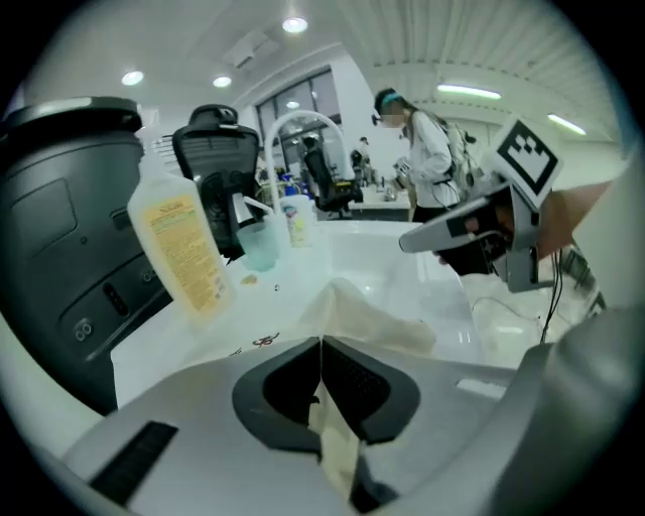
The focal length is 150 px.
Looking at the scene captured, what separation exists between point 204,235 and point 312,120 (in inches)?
226.49

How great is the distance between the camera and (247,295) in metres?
0.284

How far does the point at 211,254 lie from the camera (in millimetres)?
208

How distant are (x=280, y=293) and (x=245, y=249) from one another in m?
0.130

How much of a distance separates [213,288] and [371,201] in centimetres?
104.4

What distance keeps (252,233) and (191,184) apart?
156 mm

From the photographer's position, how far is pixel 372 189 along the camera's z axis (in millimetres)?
1093

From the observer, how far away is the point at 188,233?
0.170 metres

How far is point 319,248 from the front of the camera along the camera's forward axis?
1.611 feet

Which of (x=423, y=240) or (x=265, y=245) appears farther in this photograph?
(x=265, y=245)

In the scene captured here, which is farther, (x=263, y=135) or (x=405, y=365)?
(x=263, y=135)

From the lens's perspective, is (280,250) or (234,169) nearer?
(280,250)

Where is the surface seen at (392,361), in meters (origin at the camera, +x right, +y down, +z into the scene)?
(0.036, 0.052, 0.065)

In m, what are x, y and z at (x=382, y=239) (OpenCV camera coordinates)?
(0.190, -0.064, 0.454)

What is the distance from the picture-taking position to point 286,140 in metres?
4.466

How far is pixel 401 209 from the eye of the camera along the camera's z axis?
0.886m

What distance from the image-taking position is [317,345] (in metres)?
0.095
